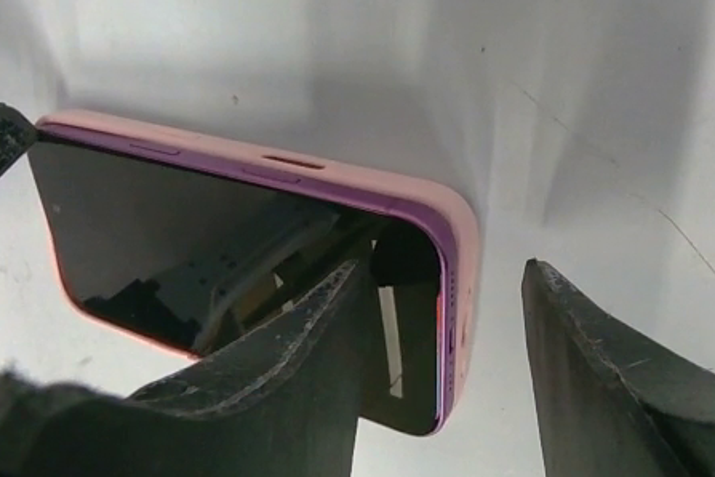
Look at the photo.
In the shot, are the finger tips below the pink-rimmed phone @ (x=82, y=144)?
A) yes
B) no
A)
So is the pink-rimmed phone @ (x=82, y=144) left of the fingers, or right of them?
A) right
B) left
B)
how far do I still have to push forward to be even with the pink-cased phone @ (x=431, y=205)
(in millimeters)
16 mm
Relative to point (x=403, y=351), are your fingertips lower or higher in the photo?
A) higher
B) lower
A)
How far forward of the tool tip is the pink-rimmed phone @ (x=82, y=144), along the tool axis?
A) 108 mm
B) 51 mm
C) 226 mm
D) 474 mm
B)
